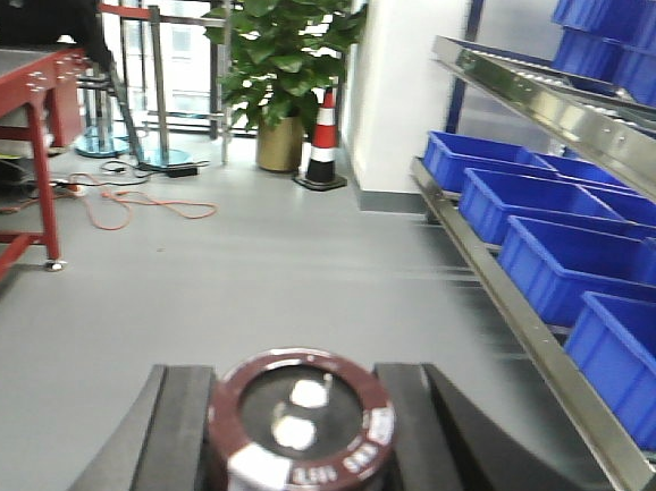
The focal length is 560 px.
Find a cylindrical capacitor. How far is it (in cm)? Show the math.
Position in the image: (299, 454)
Endpoints: (211, 445), (392, 445)
Size in pixels = 392 - 211 = 181 px
Actual size ≈ 2.9 cm
Depth = focal length × actual size / size in pixels = 560 × 2.9 / 181 = 9.0 cm
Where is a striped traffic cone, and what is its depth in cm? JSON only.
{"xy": [326, 140], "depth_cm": 292.9}
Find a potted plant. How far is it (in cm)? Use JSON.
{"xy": [283, 57], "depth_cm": 277.2}
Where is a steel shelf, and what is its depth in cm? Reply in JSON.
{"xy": [520, 328], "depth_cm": 151.3}
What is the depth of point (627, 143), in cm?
117.7
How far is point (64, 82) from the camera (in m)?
2.075
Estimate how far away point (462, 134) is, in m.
2.615
